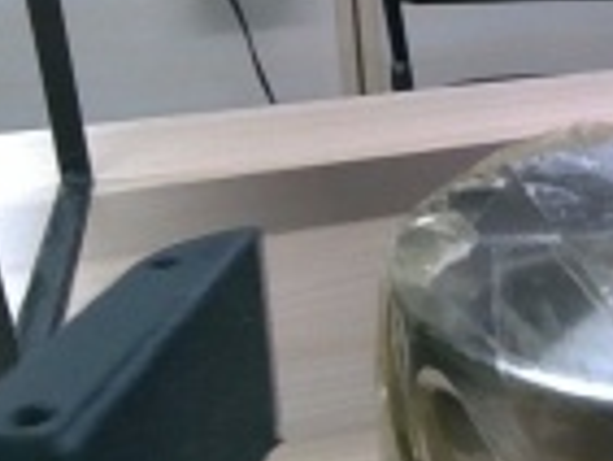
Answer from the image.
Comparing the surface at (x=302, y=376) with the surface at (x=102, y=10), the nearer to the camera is the surface at (x=302, y=376).
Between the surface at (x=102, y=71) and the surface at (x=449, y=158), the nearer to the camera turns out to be the surface at (x=449, y=158).
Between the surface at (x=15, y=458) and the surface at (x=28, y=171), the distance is 45 centimeters.
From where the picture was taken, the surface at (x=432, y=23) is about 152 centimeters away.
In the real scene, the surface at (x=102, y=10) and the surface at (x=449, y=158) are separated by 121 centimeters, point to point.
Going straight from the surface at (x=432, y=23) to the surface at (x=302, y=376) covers 131 centimeters.
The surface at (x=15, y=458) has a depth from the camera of 7 centimeters.
